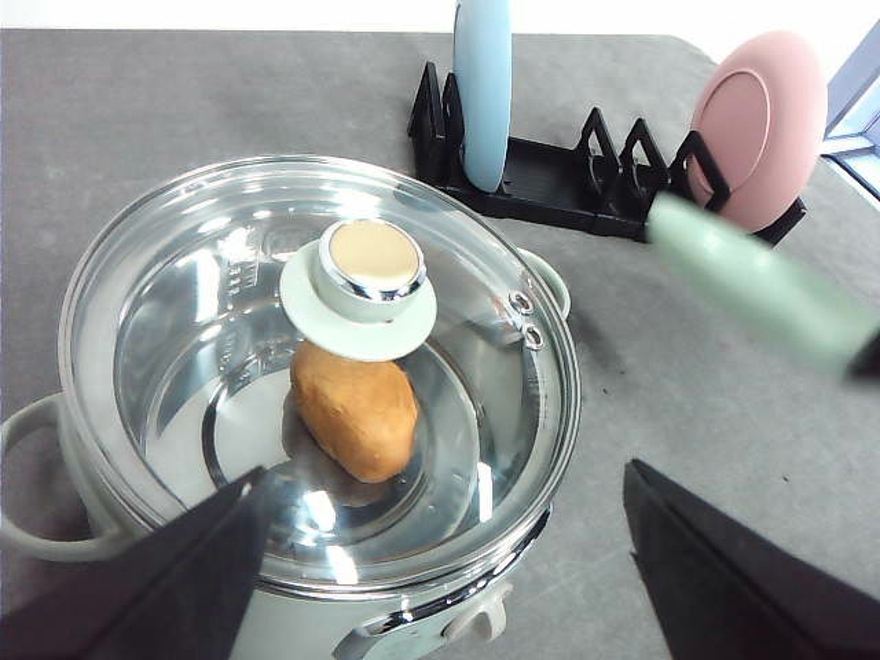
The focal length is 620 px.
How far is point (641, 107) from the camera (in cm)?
87.4
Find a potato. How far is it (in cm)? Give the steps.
Position in the image: (359, 409)
Endpoints: (297, 402), (415, 431)
Size in the image = sqrt((415 - 297)^2 + (431 - 402)^2) = 122 px
Physical size ≈ 6.8 cm
Depth = focal length * physical size / size in the image = 620 * 6.8 / 122 = 34.6 cm
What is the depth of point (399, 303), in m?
0.262
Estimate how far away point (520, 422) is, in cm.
34.4
